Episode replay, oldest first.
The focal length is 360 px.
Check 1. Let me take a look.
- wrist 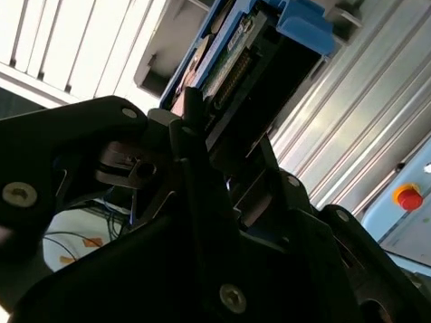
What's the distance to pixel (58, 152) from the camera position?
Pixel (58, 152) is at a depth of 3.3 in.
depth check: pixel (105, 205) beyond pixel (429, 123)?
yes
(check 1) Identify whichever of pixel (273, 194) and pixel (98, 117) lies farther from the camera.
Comparing pixel (98, 117) and pixel (273, 194), the more distant object is pixel (273, 194).
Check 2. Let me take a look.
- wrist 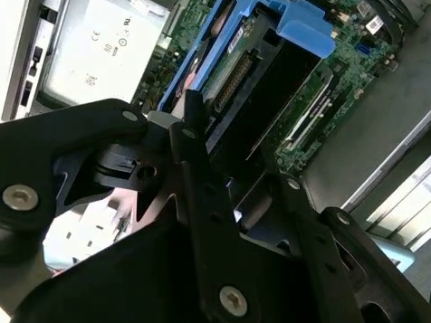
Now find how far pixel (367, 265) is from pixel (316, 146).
Pixel (316, 146) and pixel (367, 265) are 16.1 in apart.
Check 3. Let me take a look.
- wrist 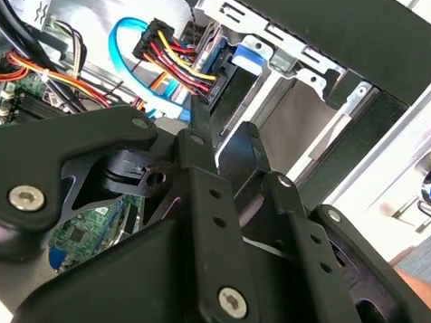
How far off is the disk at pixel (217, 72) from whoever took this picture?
The disk at pixel (217, 72) is at a depth of 7.9 in.
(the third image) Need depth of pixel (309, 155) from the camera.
Looking through the camera, pixel (309, 155) is about 8.3 in away.
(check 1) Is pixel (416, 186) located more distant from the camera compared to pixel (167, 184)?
yes
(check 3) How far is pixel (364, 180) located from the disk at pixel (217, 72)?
The distance of pixel (364, 180) from the disk at pixel (217, 72) is about 11.3 in.
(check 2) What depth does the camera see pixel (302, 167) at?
Pixel (302, 167) is at a depth of 20.4 in.
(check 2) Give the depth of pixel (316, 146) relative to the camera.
Seen from the camera, pixel (316, 146) lies at a depth of 19.7 in.
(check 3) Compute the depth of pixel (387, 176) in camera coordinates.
Pixel (387, 176) has a depth from the camera of 16.5 in.
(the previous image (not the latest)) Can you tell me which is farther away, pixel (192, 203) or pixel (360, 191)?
Out of pixel (192, 203) and pixel (360, 191), the one further from the camera is pixel (360, 191).
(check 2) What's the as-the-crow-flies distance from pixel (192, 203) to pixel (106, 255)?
Measured in 3D, the distance from pixel (192, 203) to pixel (106, 255) is 0.9 in.
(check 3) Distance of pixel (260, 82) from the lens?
Pixel (260, 82) appears at a camera distance of 8.2 in.
